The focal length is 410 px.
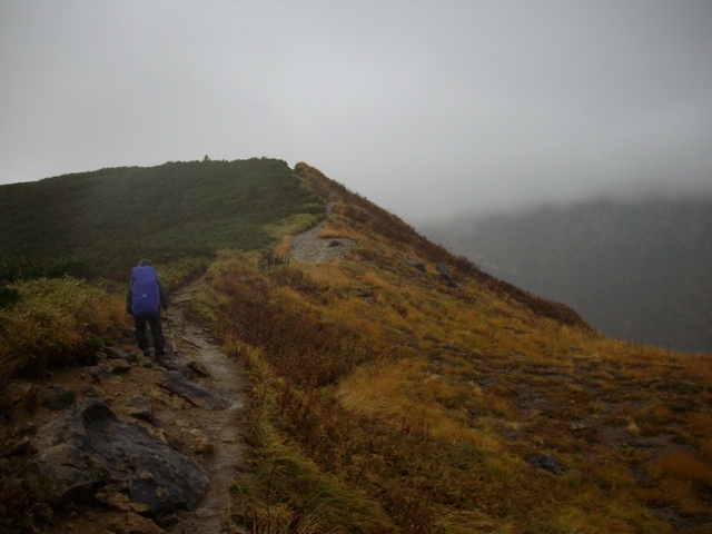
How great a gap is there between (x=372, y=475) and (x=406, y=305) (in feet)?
40.5

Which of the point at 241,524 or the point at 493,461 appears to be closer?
the point at 241,524

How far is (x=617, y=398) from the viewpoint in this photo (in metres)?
10.6

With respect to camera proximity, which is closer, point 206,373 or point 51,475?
point 51,475

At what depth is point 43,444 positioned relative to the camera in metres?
3.87

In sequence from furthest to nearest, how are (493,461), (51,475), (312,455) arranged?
1. (493,461)
2. (312,455)
3. (51,475)

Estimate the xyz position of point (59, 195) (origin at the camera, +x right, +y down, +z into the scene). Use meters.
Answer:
(-26.81, -6.49, 36.75)

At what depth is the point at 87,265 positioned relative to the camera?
15.1 m

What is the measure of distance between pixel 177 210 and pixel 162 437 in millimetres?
31096

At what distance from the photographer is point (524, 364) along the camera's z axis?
13.4m

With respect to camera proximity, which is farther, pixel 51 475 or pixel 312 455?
pixel 312 455

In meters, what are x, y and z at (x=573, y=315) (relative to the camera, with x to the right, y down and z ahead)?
(13.92, 3.10, 26.00)

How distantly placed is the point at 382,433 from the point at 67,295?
6.13 metres

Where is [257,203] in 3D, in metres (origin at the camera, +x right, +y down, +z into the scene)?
(-8.06, -5.24, 33.28)

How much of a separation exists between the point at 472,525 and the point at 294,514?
7.41ft

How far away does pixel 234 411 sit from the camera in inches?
249

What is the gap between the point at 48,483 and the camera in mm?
3215

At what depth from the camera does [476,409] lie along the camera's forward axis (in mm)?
9867

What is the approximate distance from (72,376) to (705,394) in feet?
44.3

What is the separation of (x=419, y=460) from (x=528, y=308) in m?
20.6

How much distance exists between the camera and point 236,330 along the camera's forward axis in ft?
34.9

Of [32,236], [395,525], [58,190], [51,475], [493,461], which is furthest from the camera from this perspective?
[58,190]

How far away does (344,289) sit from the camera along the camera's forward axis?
17125mm
